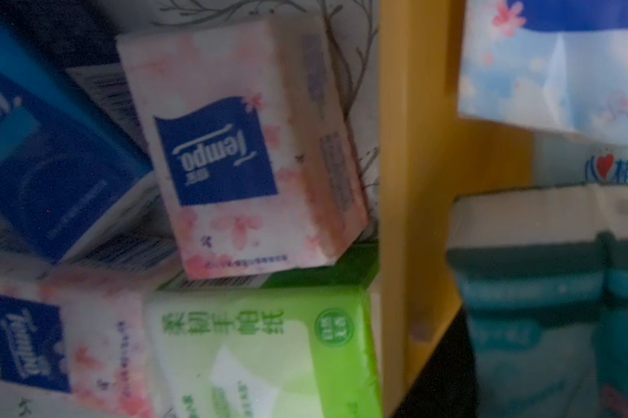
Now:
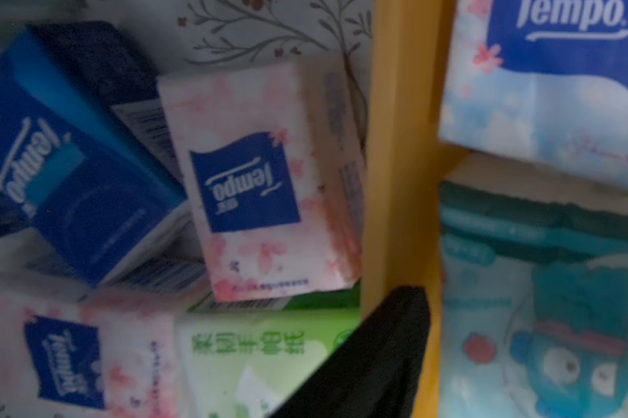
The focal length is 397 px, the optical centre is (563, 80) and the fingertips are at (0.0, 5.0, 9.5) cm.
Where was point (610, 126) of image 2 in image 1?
out of view
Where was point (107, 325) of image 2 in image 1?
[70, 304]
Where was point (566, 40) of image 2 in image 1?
out of view
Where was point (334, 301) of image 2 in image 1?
[316, 278]
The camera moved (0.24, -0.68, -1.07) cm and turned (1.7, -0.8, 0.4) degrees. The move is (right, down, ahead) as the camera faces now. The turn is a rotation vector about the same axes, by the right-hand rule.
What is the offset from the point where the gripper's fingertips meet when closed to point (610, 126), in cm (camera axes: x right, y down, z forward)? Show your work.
In image 1: out of view, so can't triangulate
Estimated depth ≈ 8.3 cm
Right of the camera = (x − centre x) × depth / focal length = (610 − 563) × 8.3 / 397 = 1.0 cm
Down from the camera = (y − centre y) × depth / focal length = (126 − 80) × 8.3 / 397 = 1.0 cm
From the fingertips = (right, down, depth) − fingertips = (1.0, 1.0, 8.3) − (0.0, 5.0, 9.5) = (1.0, -4.0, -1.2) cm
Between the fingers? no
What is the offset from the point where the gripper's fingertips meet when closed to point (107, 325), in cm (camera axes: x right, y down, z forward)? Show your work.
In image 1: (70, 304)
Lens distortion: small
With the camera's turn undone = (70, 304) rotated by (-1.7, 0.8, -0.4) degrees = (77, 319)
Parallax in x = 77 − 107 = -30 px
Pixels from centre = 77 − 563 = -486 px
Depth = (focal length × move right − pixels from centre × move ahead) / parallax = (397 × 0.24 − (-486) × (-1.07)) / (-30) = (95.28 − 520.02) / (-30) = -424.74 / (-30) = 14.2 cm
Right of the camera ≈ -16.4 cm
Down from the camera ≈ 8.2 cm
From the fingertips = (right, down, depth) − fingertips = (-16.4, 8.2, 14.2) − (0.0, 5.0, 9.5) = (-16.4, 3.2, 4.7) cm
Between the fingers? no
